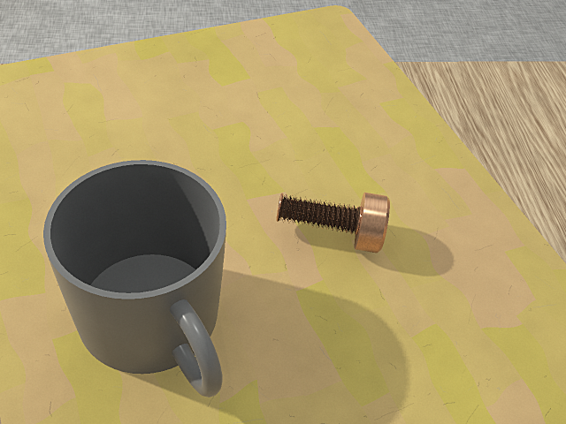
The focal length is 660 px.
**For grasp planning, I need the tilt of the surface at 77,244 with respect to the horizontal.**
about 87°

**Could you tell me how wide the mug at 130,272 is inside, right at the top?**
about 8.4 cm

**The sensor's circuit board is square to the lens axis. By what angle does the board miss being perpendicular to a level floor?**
about 49°

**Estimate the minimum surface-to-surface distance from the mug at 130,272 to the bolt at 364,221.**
about 5.5 cm

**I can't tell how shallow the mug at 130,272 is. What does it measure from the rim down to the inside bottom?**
about 7.8 cm

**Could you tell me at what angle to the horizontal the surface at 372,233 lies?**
about 62°

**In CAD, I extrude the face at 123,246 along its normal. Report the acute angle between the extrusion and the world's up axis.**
about 87°

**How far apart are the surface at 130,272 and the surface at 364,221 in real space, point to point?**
about 14.9 cm

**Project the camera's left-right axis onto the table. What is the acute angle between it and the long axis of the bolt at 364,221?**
about 9°

